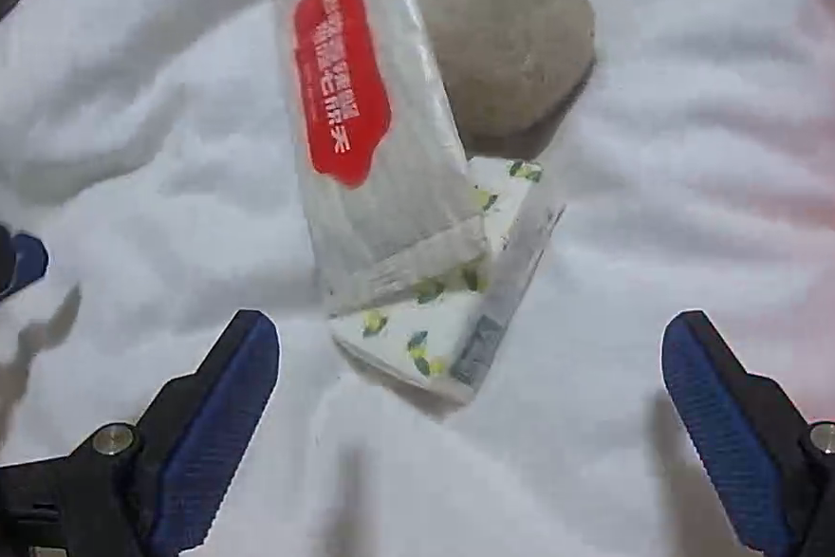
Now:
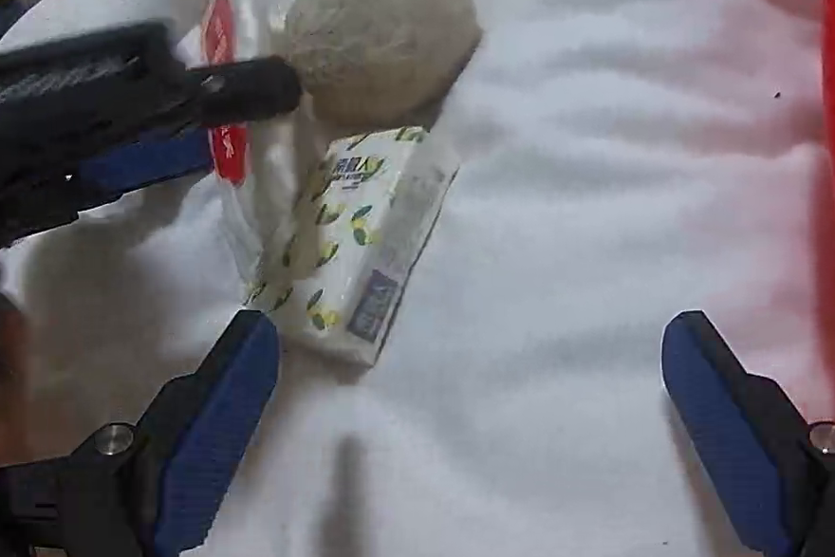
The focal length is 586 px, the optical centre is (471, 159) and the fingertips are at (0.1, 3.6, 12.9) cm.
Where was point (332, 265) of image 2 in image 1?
[439, 306]
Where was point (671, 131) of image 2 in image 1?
[784, 204]
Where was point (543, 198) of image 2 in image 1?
[652, 255]
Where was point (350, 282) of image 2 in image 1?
[459, 328]
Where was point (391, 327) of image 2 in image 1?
[489, 370]
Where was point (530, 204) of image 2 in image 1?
[639, 259]
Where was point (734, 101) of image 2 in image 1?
out of view
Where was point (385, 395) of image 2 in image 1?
[474, 433]
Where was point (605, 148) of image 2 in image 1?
[721, 214]
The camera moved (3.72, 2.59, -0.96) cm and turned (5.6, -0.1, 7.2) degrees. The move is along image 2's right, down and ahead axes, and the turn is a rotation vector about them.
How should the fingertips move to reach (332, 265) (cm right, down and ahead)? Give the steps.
Match in image 1: (439, 306)
Lens distortion: small
Without the rotation = (439, 306) rotated by (-5.6, 0.1, -7.2) degrees = (462, 371)
Shift in x = 462 - 332 = 130 px
Pixels from centre = 462 - 471 = -9 px
Depth = (focal length · move right - pixels from centre · move ahead) / shift = (586 · 3.72 - (-9) · (-0.96)) / 130 = (2179.92 - 8.64) / 130 = 2171.28 / 130 = 16.7 cm
Right of the camera ≈ -4.1 cm
Down from the camera ≈ 3.1 cm
From the fingertips = (right, down, depth) - fingertips = (-4.1, 3.1, 16.7) - (0.1, 3.6, 12.9) = (-4.2, -0.5, 3.8) cm
Would closing now pinch that exact spot? no
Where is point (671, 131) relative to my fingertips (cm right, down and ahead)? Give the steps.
Match in image 1: (784, 204)
Lens distortion: too large to triangulate
Depth ≈ 16.9 cm
Right of the camera ≈ 6.0 cm
Down from the camera ≈ -0.8 cm
From the fingertips = (right, down, depth) - fingertips = (6.0, -0.8, 16.9) - (0.1, 3.6, 12.9) = (5.9, -4.4, 4.0) cm
Would closing now pinch that exact spot? no
